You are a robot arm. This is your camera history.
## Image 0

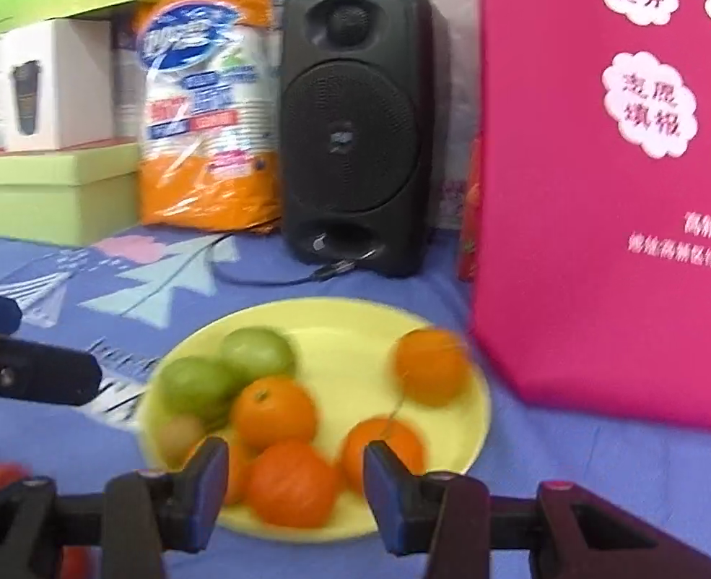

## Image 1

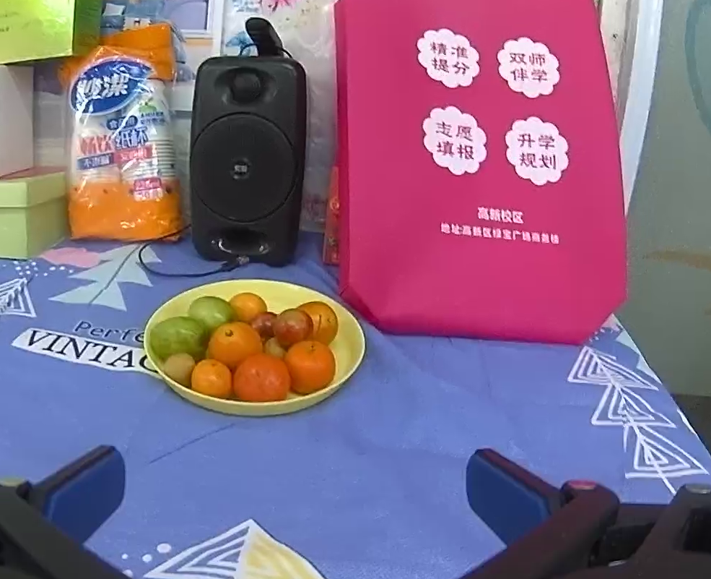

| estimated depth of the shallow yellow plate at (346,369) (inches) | 16.6 |
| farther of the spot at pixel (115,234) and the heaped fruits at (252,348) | spot at pixel (115,234) |
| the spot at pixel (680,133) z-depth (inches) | 26.1 |
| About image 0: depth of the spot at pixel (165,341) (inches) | 13.9 |
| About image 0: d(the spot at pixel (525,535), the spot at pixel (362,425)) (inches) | 6.2 |
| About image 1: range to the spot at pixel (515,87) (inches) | 21.1 |
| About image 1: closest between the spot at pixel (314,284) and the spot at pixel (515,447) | spot at pixel (515,447) |
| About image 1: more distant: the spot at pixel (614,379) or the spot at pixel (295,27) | spot at pixel (295,27) |
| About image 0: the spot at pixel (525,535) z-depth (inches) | 3.4 |
